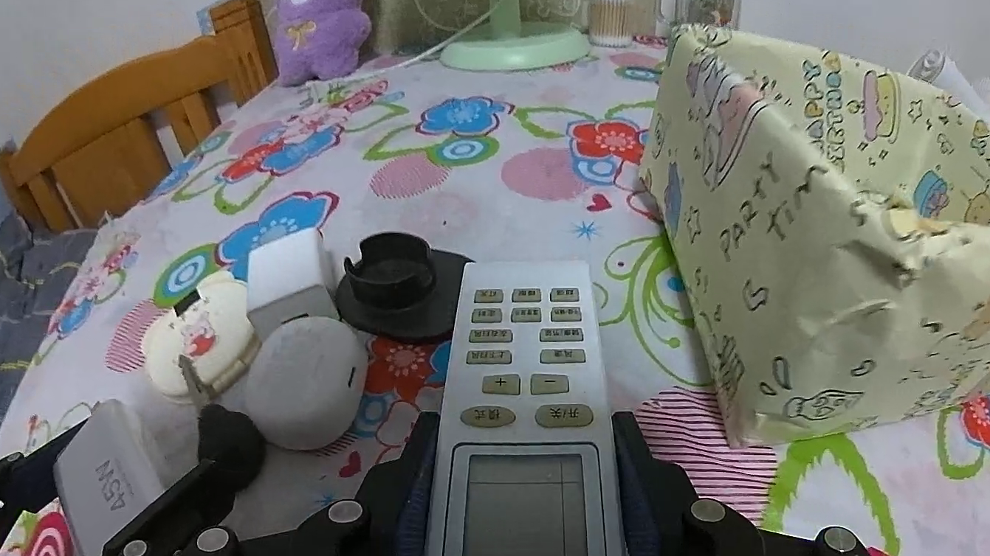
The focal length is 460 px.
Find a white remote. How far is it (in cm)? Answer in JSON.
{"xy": [523, 528], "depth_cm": 8.9}
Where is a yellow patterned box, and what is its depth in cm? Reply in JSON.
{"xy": [875, 262], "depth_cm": 6.9}
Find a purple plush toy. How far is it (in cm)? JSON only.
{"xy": [322, 29], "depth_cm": 42.5}
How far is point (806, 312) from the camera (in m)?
0.09
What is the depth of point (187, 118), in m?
0.55
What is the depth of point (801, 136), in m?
0.09
